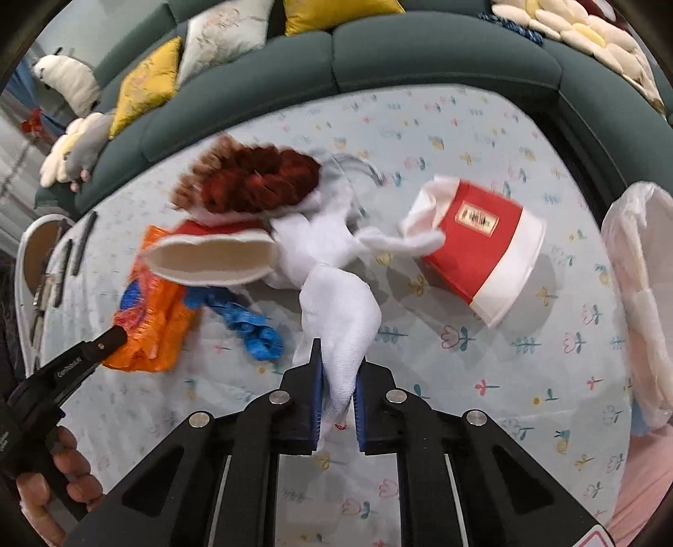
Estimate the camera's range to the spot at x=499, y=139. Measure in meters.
0.202 m

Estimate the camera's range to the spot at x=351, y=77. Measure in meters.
0.517 m

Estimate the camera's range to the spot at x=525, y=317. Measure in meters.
0.145 m

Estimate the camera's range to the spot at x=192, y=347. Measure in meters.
0.199 m

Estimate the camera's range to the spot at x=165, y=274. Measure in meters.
0.149 m

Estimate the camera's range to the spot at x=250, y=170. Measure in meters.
0.165 m

